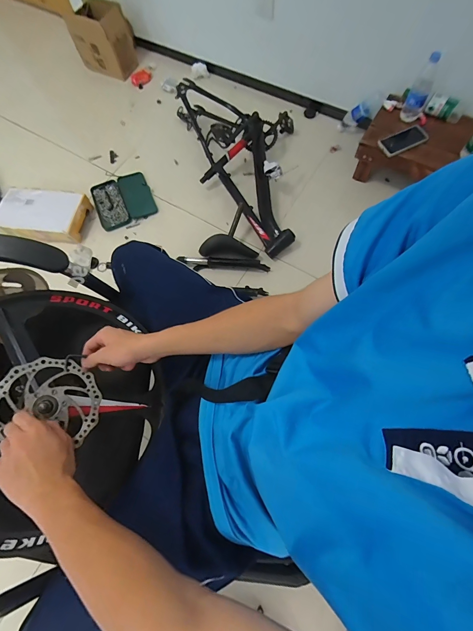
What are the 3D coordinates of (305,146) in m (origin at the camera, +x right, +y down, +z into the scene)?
(0.328, -0.802, 1.429)

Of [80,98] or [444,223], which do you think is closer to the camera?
[444,223]

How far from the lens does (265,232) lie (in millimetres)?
1175

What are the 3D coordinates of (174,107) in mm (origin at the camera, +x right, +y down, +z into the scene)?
(-290, -977, 1413)

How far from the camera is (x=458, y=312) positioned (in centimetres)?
19.9

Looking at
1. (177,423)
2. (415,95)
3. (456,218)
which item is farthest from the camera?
(415,95)

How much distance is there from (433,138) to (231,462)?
1368 millimetres

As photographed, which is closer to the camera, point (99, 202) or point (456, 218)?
point (456, 218)

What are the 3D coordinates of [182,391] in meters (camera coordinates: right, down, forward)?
(-0.089, 0.125, 0.490)

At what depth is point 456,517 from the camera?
181 millimetres

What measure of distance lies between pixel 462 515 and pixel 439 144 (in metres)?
1.367

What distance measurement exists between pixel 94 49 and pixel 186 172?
791 millimetres

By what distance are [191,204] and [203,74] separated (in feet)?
2.418

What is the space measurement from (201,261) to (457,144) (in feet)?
3.419

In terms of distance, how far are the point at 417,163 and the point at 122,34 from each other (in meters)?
1.462

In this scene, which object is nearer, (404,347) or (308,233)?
(404,347)

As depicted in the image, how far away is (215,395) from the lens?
414 mm

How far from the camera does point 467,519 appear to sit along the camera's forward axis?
0.175 metres

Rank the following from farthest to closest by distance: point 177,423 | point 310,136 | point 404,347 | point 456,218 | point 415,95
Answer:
point 310,136, point 415,95, point 177,423, point 404,347, point 456,218

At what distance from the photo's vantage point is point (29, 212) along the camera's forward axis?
1225 millimetres

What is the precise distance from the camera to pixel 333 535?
10.15 inches

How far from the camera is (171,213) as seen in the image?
4.216 feet

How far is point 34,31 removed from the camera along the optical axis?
1.576 meters
